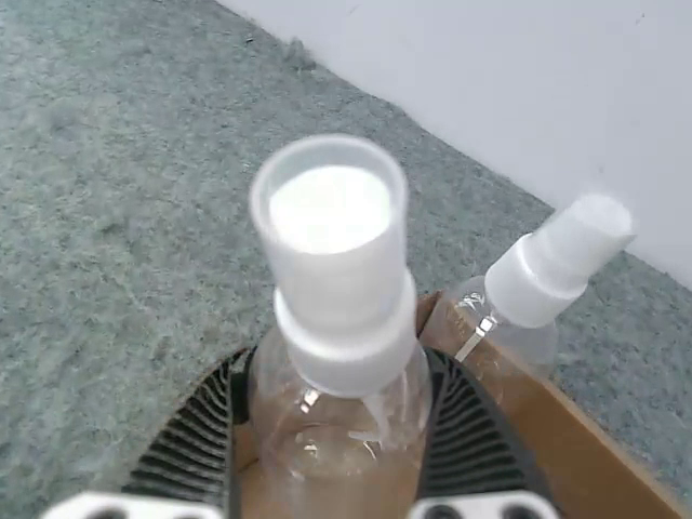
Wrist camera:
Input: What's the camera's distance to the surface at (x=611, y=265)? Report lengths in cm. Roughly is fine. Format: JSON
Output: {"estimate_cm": 34}
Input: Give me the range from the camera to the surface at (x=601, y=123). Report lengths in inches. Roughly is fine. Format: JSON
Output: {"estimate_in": 13}
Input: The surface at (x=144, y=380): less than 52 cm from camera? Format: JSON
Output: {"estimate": true}
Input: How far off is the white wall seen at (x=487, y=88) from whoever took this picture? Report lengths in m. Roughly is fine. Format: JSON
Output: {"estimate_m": 0.36}
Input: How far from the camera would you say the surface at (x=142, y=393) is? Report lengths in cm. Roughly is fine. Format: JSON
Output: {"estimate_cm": 22}
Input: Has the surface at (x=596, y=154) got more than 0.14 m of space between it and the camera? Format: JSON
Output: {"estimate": true}
